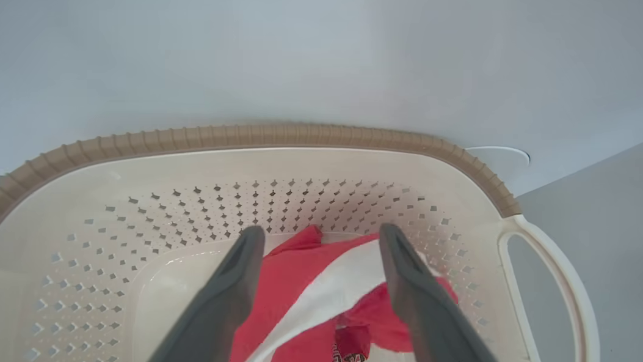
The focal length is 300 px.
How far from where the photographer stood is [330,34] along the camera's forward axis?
10.2 centimetres

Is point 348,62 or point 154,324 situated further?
point 154,324

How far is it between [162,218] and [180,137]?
0.09 metres

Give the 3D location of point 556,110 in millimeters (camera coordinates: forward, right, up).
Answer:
(149, 119, 35)

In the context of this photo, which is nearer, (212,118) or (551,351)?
(212,118)

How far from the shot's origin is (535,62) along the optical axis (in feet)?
0.38

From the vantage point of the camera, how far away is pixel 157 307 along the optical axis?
0.840 feet

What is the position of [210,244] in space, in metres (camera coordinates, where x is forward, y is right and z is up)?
(0.260, -0.097, -0.056)

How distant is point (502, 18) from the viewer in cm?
9.6

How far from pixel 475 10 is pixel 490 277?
0.14 metres

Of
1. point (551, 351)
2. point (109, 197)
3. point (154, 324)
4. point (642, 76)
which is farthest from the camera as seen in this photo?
point (551, 351)

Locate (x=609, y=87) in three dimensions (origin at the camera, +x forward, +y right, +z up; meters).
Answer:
(0.130, 0.130, 0.042)

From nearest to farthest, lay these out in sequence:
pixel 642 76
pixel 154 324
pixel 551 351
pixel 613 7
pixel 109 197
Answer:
pixel 613 7 < pixel 642 76 < pixel 109 197 < pixel 154 324 < pixel 551 351

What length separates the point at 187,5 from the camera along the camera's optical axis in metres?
0.09

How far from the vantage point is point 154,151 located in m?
0.15

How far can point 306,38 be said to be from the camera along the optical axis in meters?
0.10

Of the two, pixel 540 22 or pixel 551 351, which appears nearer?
pixel 540 22

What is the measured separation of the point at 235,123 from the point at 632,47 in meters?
0.17

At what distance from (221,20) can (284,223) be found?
161 millimetres

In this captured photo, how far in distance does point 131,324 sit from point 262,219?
0.15 m

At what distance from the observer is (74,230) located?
0.18m

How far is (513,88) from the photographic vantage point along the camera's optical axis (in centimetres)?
13.0

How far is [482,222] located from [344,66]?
0.409 feet
